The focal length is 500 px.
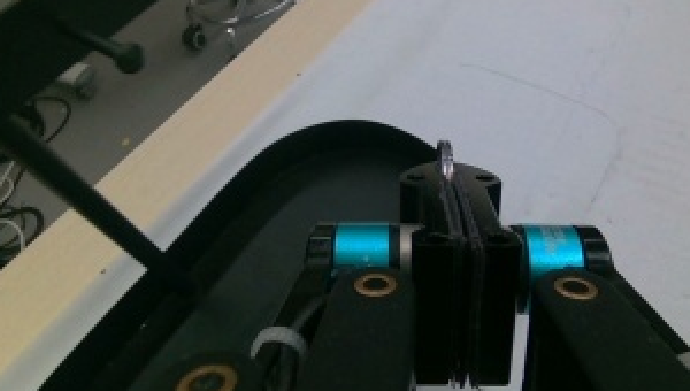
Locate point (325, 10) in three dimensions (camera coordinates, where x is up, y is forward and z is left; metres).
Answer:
(0.174, 0.467, 0.017)

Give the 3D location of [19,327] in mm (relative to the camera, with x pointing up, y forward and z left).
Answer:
(-83, 340, 204)

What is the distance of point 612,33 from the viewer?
366 mm

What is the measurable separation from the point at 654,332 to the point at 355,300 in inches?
1.49

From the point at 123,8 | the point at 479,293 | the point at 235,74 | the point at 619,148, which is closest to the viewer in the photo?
the point at 479,293

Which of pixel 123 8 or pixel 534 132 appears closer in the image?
pixel 123 8

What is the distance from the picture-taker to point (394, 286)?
2.77 inches

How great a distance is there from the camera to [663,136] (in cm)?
30.9

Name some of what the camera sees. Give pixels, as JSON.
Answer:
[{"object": "small metal ring", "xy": [445, 159]}]

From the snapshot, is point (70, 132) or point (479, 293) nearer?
point (479, 293)

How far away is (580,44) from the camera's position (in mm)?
366

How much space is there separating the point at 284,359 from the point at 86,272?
32.9 cm

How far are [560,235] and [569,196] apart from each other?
0.793 feet

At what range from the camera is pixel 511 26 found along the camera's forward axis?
15.32 inches

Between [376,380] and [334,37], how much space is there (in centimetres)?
39.6

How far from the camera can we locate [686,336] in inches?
9.60

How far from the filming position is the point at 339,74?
39.5cm

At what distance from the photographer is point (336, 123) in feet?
1.07
